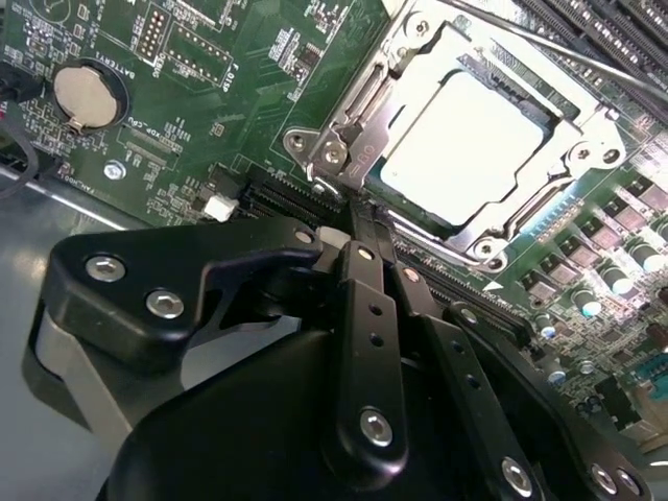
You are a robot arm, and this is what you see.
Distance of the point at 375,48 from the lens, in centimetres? 12.5cm, roughly.
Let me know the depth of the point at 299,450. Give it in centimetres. Roughly 6.1cm from the viewpoint.
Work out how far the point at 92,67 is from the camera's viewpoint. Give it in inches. Approximately 5.1in.
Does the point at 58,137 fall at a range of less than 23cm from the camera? Yes
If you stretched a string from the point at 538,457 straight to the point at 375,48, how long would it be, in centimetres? Roughly 11.6cm in a straight line.
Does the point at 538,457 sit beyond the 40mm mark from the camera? Yes
